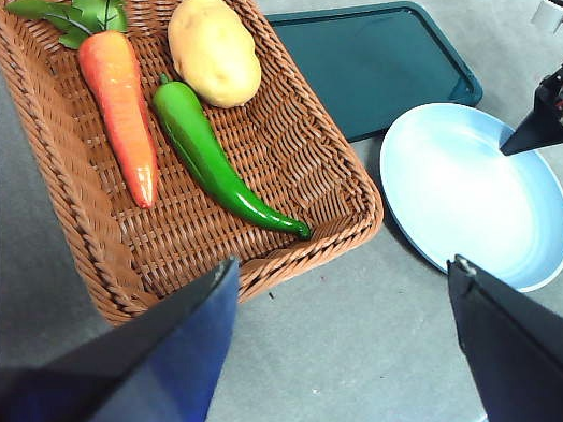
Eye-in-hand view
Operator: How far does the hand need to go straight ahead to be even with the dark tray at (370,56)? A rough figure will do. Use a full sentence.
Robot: Only counting the approach direction, the dark tray at (370,56) is forward of the fingertip plane by 17 inches.
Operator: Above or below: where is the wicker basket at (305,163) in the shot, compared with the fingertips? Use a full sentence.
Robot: In the shot, the wicker basket at (305,163) is above the fingertips.
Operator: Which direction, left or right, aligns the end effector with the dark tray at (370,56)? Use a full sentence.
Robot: With the gripper as reference, the dark tray at (370,56) sits to the right.
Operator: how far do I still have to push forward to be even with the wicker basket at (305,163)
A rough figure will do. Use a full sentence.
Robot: Projected onto the approach axis, the distance from the fingertips to the wicker basket at (305,163) comes to 10 inches.
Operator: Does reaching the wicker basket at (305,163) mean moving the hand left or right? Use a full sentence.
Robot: To bring the tool in line with the wicker basket at (305,163), nudge it left.
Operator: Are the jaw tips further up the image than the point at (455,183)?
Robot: No.
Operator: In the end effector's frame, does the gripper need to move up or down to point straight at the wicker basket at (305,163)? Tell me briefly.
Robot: It's down in the gripper's frame.
